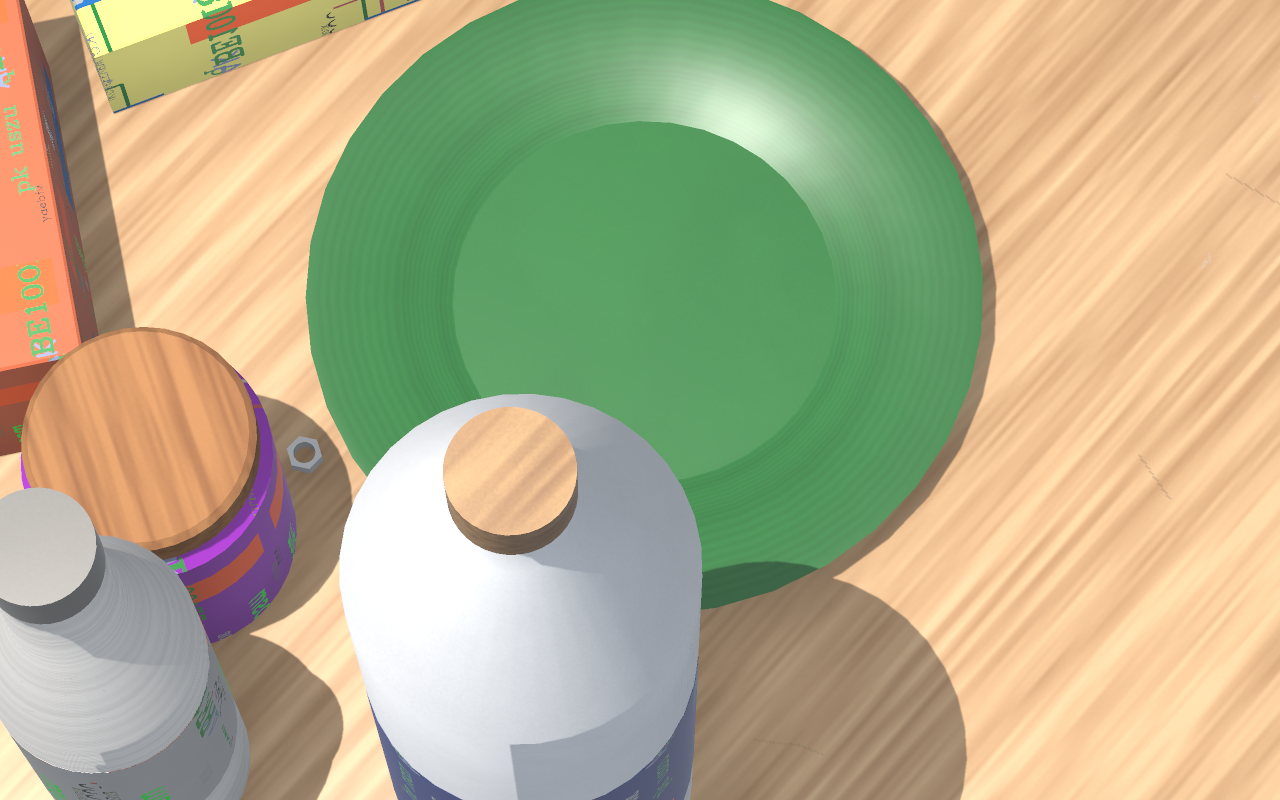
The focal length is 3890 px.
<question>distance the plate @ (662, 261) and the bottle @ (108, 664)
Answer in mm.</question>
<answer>Close to 279 mm.</answer>
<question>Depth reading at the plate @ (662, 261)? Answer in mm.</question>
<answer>The camera is 1210 mm from the plate @ (662, 261).</answer>
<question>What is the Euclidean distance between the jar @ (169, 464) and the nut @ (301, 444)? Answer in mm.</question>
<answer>roughly 112 mm</answer>
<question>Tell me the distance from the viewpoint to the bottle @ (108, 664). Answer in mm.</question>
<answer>Approximately 997 mm.</answer>
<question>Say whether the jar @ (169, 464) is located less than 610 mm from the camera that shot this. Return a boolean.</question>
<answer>false</answer>
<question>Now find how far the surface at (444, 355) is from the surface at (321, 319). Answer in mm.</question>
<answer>About 39 mm, straight-line.</answer>
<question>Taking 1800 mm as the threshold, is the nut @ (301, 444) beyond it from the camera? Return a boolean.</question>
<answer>false</answer>
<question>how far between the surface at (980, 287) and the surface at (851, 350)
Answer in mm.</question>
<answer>It comes to 44 mm.</answer>
